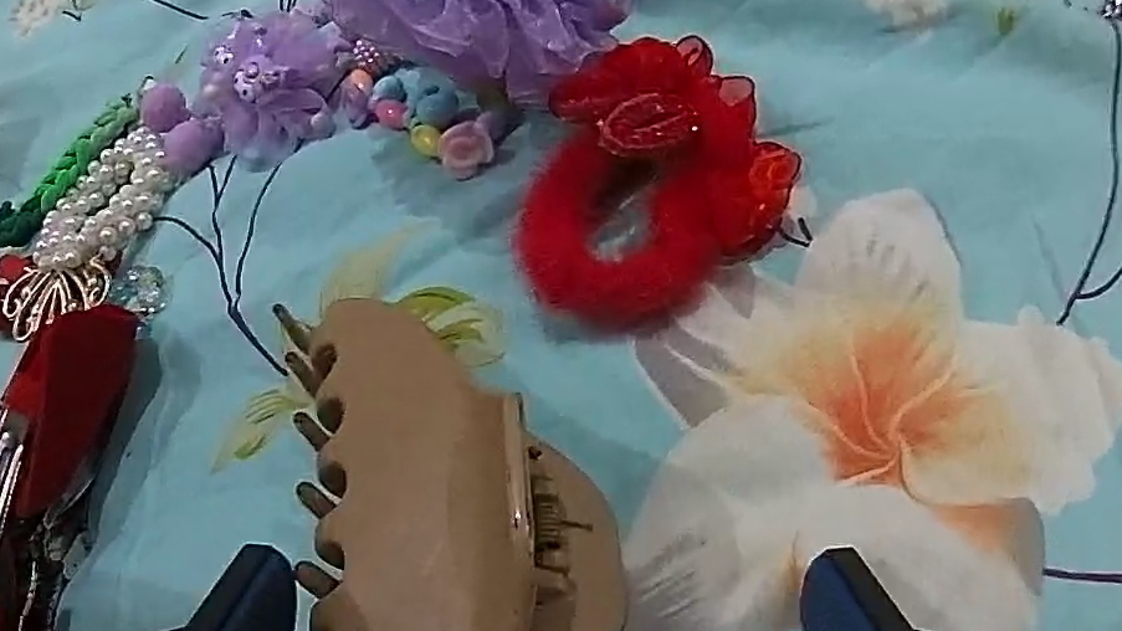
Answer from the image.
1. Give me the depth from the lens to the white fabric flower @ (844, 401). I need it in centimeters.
13.3 cm
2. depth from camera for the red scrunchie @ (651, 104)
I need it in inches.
5.5 in
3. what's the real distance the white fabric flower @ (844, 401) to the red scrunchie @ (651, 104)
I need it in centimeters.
6.6 cm
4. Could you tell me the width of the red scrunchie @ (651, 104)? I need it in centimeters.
5.9 cm
